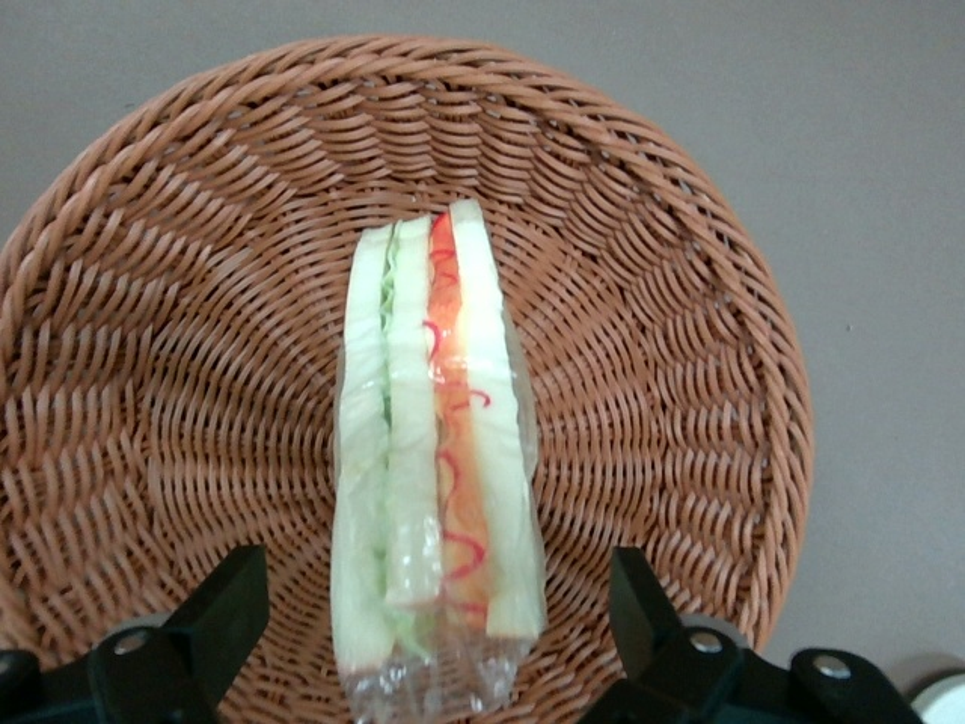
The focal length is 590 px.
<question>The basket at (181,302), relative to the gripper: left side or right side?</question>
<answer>I'd say left.</answer>
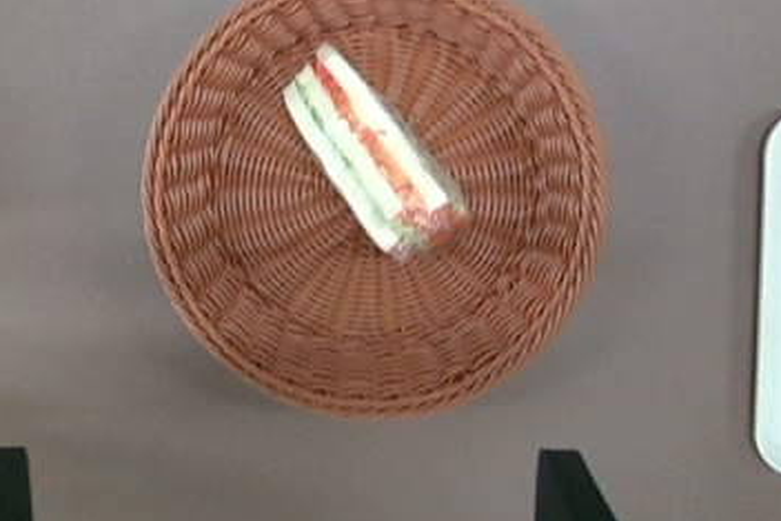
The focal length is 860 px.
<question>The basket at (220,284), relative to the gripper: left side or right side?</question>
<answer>I'd say left.</answer>
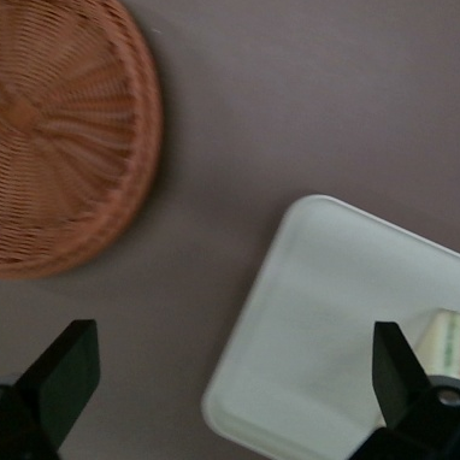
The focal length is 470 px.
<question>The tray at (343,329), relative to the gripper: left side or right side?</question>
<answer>I'd say right.</answer>
